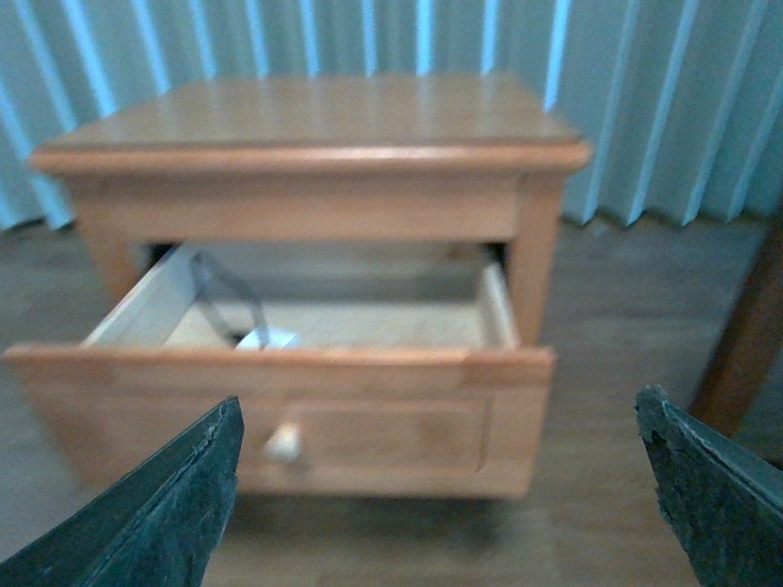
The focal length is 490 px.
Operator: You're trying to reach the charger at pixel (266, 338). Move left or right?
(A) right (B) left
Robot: (B)
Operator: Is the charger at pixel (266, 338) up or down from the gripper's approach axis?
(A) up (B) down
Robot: (B)
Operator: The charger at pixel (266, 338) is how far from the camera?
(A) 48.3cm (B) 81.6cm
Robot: (A)
